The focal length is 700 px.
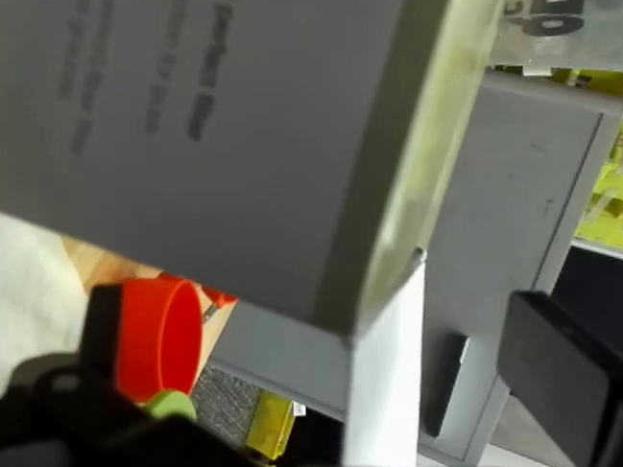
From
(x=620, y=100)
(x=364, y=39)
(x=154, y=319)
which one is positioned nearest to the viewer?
(x=364, y=39)

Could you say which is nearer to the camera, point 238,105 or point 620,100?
point 238,105

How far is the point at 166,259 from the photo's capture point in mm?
109

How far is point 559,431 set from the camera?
0.148 meters

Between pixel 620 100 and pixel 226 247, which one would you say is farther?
pixel 620 100

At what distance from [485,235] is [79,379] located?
66.97 inches

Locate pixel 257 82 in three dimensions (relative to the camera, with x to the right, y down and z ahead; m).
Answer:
(-0.008, -0.022, 0.105)

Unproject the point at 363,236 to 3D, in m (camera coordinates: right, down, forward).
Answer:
(0.007, 0.000, 0.103)

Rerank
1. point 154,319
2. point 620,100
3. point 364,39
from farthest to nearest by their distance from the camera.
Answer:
point 620,100 > point 154,319 > point 364,39

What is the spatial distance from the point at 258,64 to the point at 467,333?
177.7 cm

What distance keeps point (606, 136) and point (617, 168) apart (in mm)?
1654

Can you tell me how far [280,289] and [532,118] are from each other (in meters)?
1.655

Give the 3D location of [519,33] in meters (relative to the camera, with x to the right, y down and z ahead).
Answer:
(0.144, -0.142, 0.531)

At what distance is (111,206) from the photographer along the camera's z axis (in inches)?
4.35

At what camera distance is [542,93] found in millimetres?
1656

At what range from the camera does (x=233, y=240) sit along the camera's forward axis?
0.351 ft

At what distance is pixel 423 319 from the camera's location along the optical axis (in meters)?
1.856

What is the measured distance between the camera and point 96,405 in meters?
0.105

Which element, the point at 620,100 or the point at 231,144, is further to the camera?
the point at 620,100

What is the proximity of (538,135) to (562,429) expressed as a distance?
5.267 feet

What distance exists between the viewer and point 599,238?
12.246ft

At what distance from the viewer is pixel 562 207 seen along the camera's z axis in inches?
66.00
